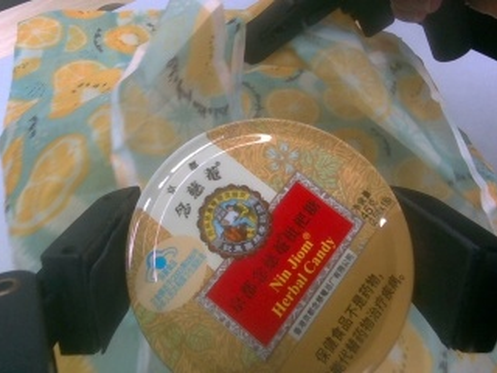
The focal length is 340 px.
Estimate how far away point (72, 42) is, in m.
0.328
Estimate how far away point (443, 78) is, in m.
0.370
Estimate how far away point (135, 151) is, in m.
0.148
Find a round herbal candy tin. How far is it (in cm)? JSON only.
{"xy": [269, 254], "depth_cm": 6.8}
